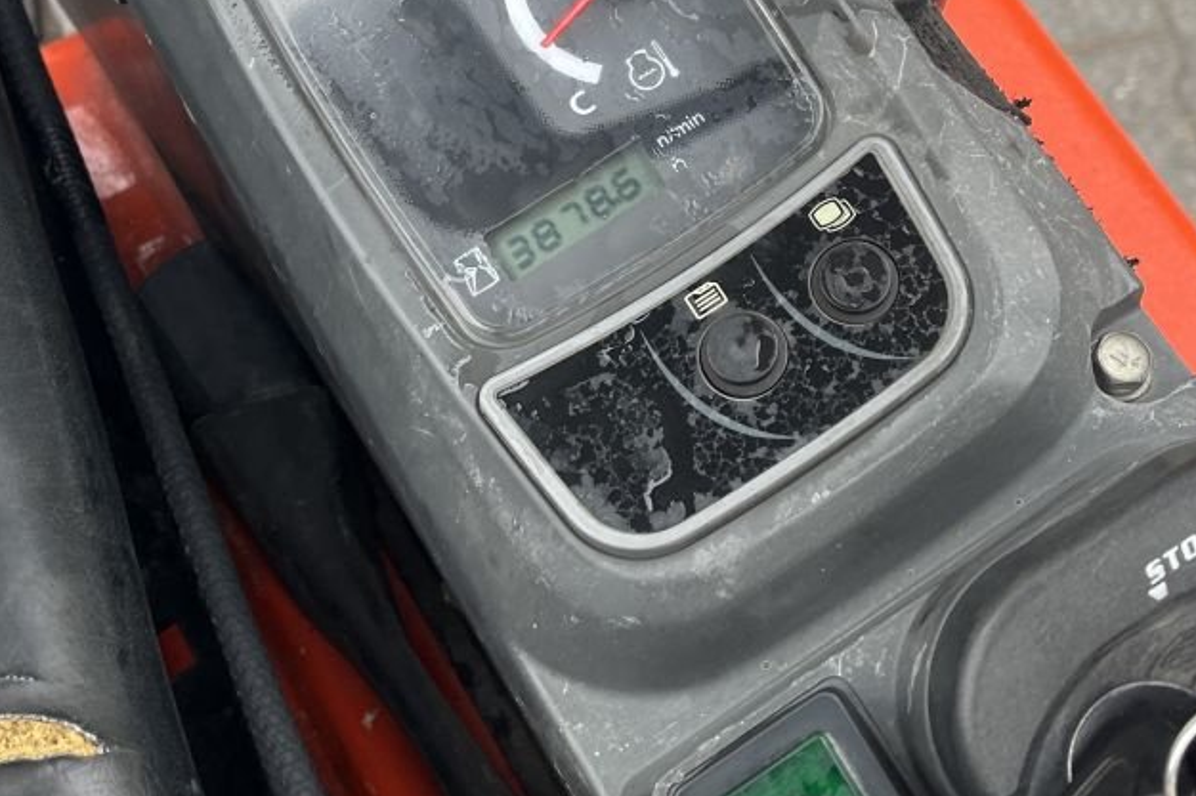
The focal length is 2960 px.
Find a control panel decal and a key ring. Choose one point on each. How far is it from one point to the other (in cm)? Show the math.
Control panel decal: at (736, 365), depth ≈ 57.6 cm
Key ring: at (1187, 749), depth ≈ 49.1 cm
Offset in the image plane ≈ 9.4 cm
Depth offset = 57.6 − 49.1 = 8.5 cm
Straight-line distance = √(offset in the image plane² + depth offset²) = √(9.4² + 8.5²) = 12.7 cm
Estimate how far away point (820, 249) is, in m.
0.58
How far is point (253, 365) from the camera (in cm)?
68.6
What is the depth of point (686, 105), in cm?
59.9
